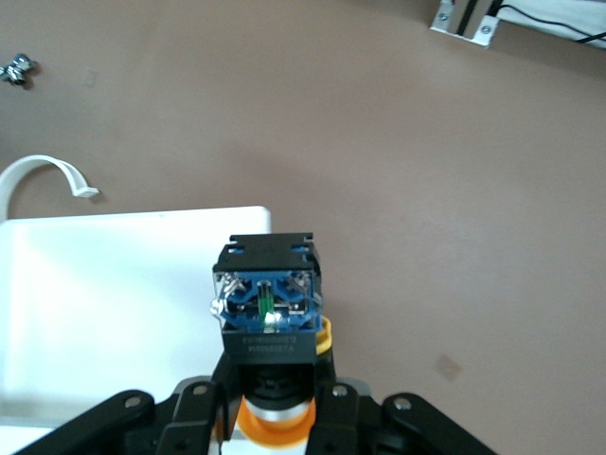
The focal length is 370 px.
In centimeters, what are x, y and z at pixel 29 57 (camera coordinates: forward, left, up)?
(61.7, 46.8, 29.1)

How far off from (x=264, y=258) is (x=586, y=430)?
52.5 centimetres

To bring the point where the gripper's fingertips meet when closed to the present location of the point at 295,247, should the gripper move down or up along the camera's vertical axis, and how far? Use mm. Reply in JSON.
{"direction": "up", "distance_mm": 53}

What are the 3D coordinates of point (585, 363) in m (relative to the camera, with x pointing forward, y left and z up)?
(0.443, -0.342, -0.164)

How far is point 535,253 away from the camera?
0.463 metres

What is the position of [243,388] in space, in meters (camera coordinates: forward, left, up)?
(0.135, 0.023, -0.059)

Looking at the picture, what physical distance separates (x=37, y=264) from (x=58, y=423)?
0.140 metres

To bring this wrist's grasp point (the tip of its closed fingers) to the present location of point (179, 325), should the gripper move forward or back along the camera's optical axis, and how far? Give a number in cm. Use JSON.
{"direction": "forward", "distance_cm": 15.6}

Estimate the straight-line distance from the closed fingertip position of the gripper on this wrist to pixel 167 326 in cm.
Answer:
19.6

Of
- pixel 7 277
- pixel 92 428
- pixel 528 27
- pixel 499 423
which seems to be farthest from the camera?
pixel 528 27

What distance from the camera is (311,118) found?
0.527m

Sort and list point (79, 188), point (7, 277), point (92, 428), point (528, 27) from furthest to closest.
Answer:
point (79, 188) → point (528, 27) → point (7, 277) → point (92, 428)

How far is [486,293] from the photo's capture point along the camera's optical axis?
1.537 ft

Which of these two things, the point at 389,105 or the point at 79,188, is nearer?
the point at 389,105

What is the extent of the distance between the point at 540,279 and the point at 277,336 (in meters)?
0.457

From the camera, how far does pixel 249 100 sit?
0.546 metres

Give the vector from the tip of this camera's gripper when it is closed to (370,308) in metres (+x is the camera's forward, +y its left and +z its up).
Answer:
(0.327, -0.098, -0.047)

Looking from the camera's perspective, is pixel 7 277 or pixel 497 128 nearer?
pixel 7 277

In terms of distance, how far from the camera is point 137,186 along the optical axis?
0.564m

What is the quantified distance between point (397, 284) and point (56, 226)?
1.281ft

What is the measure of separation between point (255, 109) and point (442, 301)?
0.378 metres

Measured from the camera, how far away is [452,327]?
47.2 cm

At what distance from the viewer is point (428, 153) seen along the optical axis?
496 millimetres

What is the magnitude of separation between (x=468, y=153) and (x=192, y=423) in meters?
0.486

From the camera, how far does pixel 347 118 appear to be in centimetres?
51.9

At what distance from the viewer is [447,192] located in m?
0.487

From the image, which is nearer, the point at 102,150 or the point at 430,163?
the point at 430,163
